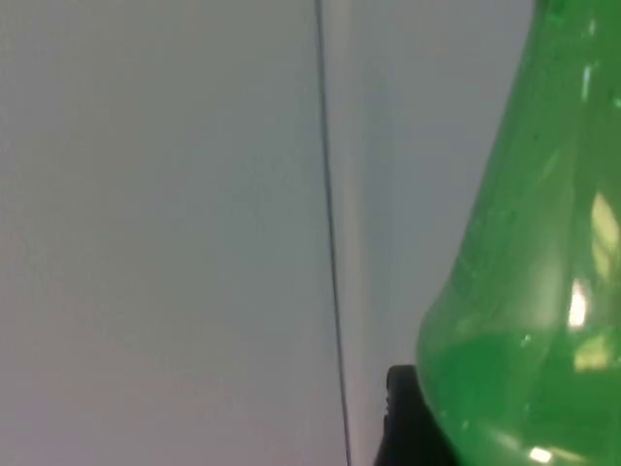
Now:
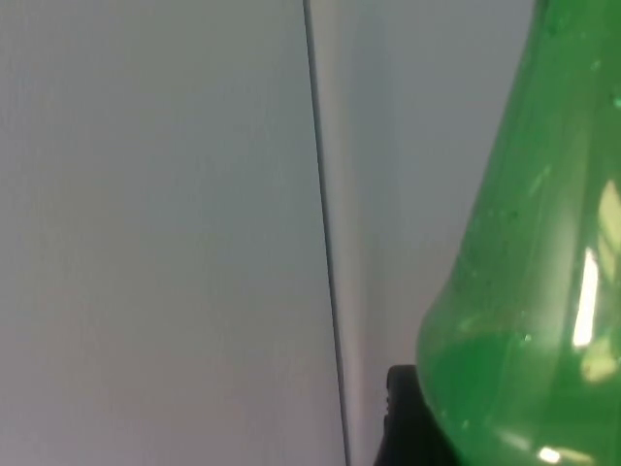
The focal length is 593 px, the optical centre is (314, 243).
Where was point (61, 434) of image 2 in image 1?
out of view
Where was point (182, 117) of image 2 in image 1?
out of view
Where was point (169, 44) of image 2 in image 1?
[267, 443]
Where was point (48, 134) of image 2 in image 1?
out of view
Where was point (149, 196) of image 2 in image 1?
out of view
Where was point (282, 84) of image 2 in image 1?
[333, 450]
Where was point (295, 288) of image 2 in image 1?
out of view
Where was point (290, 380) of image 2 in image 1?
out of view
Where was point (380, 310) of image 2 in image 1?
out of view
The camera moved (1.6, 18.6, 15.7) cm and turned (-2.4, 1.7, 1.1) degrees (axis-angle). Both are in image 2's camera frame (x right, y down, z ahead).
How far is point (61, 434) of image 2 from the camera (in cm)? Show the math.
Match in image 1: out of view, so can't triangulate
Depth by eye ≈ 24.6 cm
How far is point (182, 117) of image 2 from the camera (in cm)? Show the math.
Match in image 1: out of view, so can't triangulate
Depth by eye ≈ 23.4 cm
